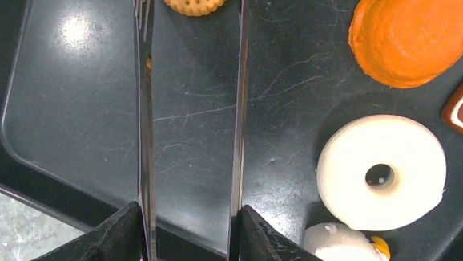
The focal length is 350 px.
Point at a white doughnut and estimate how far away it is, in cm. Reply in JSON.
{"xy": [384, 139], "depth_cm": 18.7}
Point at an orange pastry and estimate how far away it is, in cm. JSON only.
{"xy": [414, 22], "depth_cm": 17.1}
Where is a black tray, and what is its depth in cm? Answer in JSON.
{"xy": [46, 130], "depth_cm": 24.2}
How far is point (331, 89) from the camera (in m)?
0.208
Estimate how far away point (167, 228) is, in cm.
25.0
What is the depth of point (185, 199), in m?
0.242
